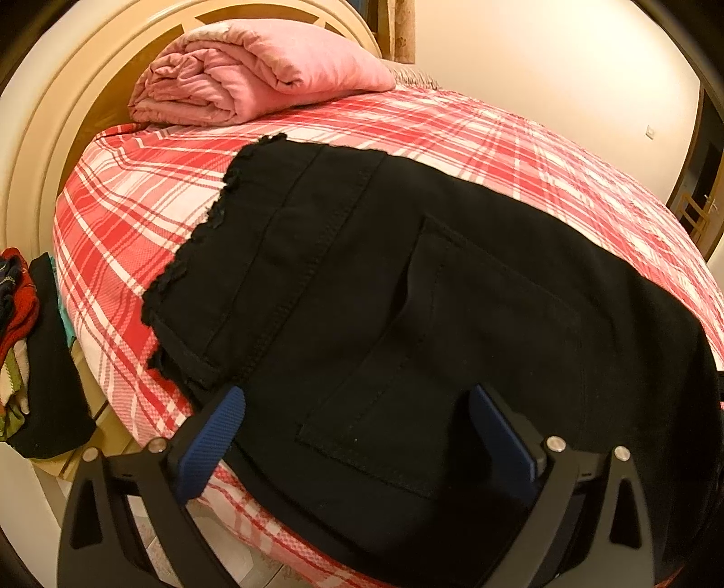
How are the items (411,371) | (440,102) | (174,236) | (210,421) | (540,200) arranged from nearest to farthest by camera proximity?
(210,421)
(411,371)
(174,236)
(540,200)
(440,102)

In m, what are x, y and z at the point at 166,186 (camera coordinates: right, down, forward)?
(-0.194, -0.126, 0.217)

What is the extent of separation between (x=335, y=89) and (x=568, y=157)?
23.06 inches

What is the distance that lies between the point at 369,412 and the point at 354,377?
1.4 centimetres

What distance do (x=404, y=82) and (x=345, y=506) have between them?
117.7cm

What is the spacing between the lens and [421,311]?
0.345 feet

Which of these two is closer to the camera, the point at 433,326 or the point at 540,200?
the point at 433,326

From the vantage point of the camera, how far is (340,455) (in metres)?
0.093

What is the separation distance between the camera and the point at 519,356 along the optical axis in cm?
10.0

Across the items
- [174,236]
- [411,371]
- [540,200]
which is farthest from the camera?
[540,200]

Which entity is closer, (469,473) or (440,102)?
(469,473)

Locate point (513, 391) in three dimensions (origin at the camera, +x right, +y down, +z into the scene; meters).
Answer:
(0.065, 0.034, 0.096)

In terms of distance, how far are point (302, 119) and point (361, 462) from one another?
1.382ft

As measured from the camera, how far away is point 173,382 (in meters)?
0.115

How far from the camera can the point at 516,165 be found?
0.982 ft

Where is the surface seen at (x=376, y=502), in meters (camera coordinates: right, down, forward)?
(0.009, 0.073, 0.086)

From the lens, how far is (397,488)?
8.7 centimetres

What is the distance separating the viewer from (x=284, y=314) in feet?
0.347

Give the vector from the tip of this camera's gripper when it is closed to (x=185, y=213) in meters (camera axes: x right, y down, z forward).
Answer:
(-0.139, -0.113, 0.058)

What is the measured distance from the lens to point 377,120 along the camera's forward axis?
35.4 centimetres

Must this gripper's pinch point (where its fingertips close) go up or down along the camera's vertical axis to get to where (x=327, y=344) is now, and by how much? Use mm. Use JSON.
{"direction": "up", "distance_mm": 21}

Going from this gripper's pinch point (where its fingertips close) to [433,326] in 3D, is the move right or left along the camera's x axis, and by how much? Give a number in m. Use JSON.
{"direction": "right", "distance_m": 0.031}

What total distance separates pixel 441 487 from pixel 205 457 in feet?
0.278

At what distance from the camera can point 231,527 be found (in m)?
0.098

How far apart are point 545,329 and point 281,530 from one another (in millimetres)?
148

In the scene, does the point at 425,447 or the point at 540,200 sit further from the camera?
the point at 540,200

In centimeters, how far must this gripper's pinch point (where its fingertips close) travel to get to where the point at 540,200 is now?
26.6
